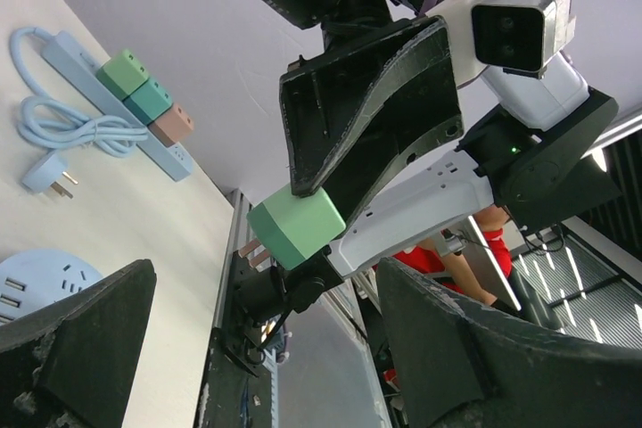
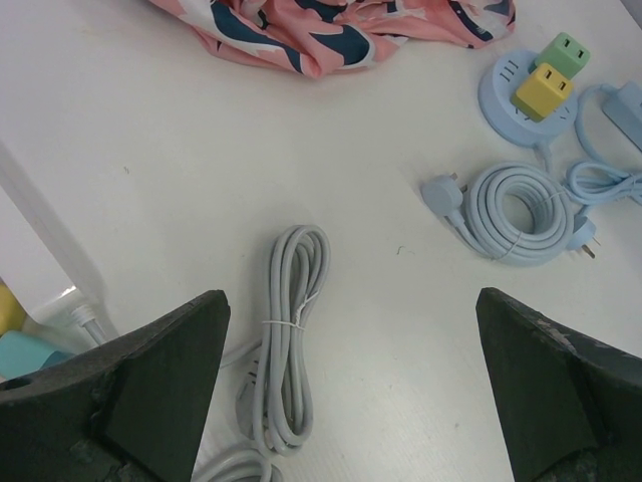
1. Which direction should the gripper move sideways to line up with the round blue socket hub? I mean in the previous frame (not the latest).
Left
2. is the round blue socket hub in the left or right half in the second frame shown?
Right
